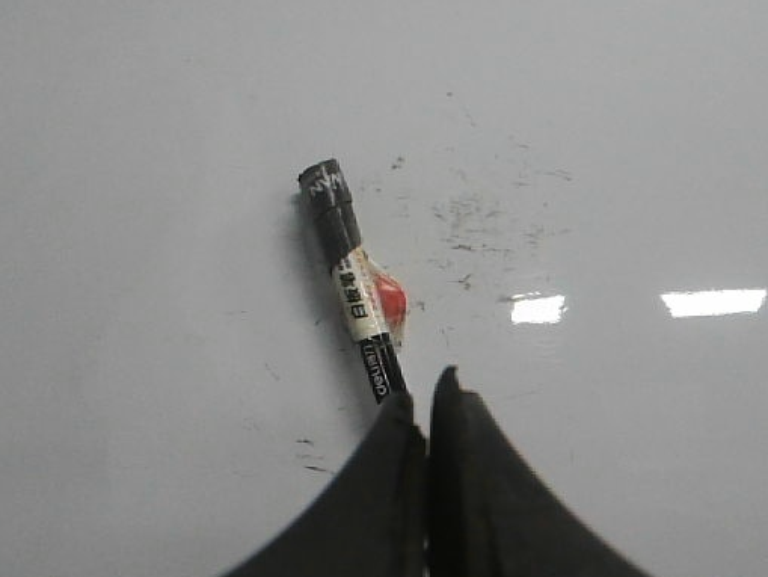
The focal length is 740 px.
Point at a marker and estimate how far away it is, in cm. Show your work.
Location: (325, 189)
Edges: (335, 287), (372, 274)
Span in pixels = √((372 − 335)² + (287 − 274)²) = 39 px
Real span ≈ 1.7 cm
Depth = focal length × real span / span in pixels = 740 × 1.7 / 39 = 32.3 cm
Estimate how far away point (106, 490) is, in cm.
33.8
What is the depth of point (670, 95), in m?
0.354
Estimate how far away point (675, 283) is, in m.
0.346
